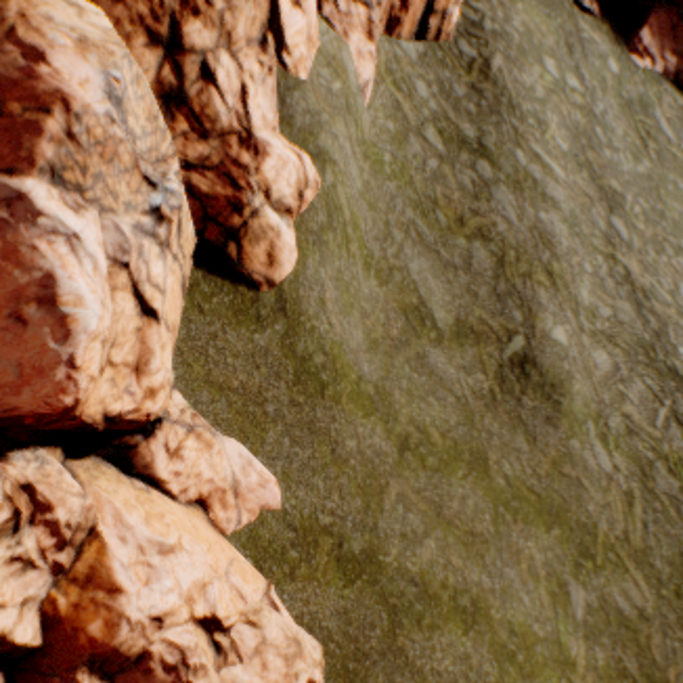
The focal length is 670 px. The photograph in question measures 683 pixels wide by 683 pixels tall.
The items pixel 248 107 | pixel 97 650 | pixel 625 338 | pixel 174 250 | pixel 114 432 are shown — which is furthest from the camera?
pixel 625 338

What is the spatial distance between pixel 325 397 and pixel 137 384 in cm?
567

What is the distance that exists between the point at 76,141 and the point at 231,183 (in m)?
5.01

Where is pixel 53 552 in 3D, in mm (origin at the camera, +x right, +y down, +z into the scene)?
(-3558, 2601, 7616)

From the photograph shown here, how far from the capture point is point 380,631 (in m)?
12.2

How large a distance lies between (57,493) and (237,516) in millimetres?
4189

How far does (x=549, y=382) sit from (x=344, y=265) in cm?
741

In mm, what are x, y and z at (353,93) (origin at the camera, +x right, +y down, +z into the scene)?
(130, -6124, 17880)

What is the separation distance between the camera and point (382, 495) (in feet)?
44.9

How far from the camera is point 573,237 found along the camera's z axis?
23.4 m

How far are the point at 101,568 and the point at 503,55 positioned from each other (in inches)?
927

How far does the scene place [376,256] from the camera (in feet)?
55.0

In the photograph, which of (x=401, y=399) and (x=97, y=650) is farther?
(x=401, y=399)

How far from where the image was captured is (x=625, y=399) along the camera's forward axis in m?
21.8

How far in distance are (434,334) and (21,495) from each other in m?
12.0

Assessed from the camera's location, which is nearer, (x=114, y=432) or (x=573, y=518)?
(x=114, y=432)

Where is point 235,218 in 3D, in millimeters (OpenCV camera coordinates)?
(-2032, -2223, 12594)

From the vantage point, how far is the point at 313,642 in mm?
10990

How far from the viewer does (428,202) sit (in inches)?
763

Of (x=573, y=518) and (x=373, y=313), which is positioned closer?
(x=373, y=313)

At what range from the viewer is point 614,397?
2157 cm

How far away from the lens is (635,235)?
26887 mm

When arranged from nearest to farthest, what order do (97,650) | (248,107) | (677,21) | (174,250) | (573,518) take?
(97,650) → (174,250) → (248,107) → (573,518) → (677,21)
